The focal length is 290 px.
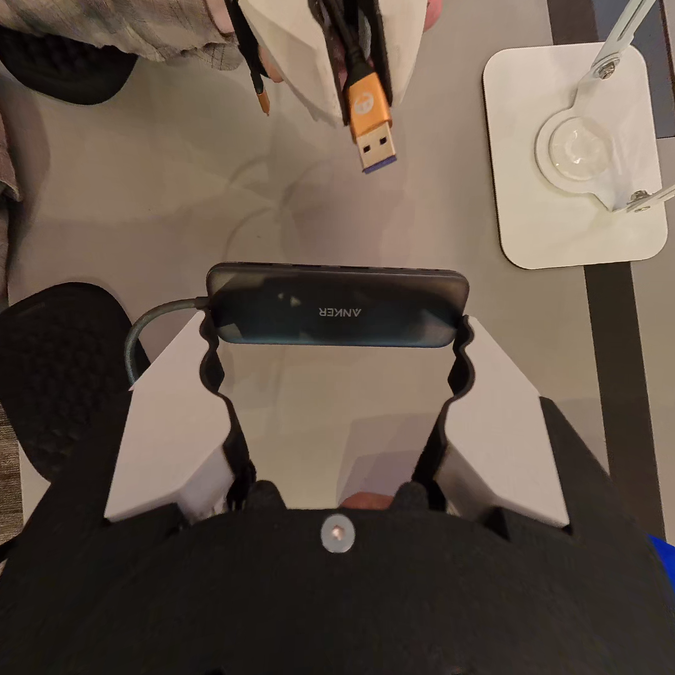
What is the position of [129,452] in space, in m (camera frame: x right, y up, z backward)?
(-0.049, -0.027, -0.067)

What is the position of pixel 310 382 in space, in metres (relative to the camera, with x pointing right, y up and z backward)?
(-0.027, -0.045, -0.282)

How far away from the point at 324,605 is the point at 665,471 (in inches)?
16.37

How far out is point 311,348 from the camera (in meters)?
0.283

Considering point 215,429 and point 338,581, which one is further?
point 215,429

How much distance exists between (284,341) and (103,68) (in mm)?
354

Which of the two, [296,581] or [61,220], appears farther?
[61,220]

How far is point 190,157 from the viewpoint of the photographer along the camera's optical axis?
288 mm

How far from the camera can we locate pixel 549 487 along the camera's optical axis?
6.1 centimetres

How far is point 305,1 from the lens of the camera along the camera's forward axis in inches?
3.71

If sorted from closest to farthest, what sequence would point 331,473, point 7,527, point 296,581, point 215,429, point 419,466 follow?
point 296,581
point 215,429
point 419,466
point 331,473
point 7,527

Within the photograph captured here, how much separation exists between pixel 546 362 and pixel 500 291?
8.4cm

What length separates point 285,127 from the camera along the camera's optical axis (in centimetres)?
29.1

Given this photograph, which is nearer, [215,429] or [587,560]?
[587,560]

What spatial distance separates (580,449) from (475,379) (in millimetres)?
29

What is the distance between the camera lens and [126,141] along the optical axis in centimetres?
28.7

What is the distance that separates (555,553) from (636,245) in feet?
1.229

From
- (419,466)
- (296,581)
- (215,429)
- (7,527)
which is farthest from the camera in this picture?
(7,527)

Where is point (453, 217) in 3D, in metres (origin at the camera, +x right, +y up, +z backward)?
(0.118, 0.121, -0.290)

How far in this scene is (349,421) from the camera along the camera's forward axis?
281 millimetres

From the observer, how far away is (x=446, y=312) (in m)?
0.138

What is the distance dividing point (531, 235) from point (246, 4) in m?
0.293

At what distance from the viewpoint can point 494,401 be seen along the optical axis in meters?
0.081
